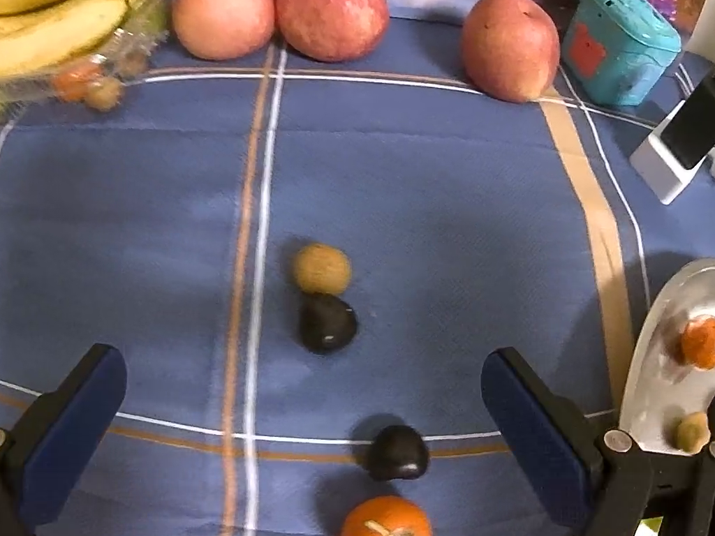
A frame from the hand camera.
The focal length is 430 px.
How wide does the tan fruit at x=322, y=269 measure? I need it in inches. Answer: 1.1 inches
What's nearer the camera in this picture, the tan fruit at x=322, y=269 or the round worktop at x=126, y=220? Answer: the tan fruit
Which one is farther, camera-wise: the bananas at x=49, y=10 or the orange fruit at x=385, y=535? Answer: the bananas
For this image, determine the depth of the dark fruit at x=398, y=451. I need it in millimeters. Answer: 154 millimeters
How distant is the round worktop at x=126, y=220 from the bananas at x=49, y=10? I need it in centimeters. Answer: 17.0 centimeters
